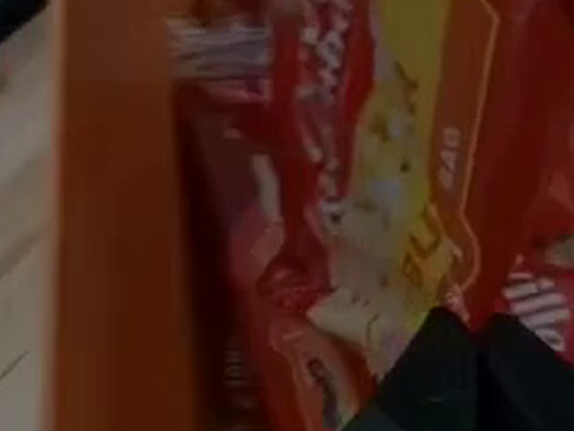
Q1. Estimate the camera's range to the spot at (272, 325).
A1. 203 millimetres

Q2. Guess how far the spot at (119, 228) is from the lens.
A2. 195 millimetres

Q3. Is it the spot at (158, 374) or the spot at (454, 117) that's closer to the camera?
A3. the spot at (454, 117)

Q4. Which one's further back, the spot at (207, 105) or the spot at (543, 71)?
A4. the spot at (207, 105)

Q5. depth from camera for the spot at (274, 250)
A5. 212 millimetres

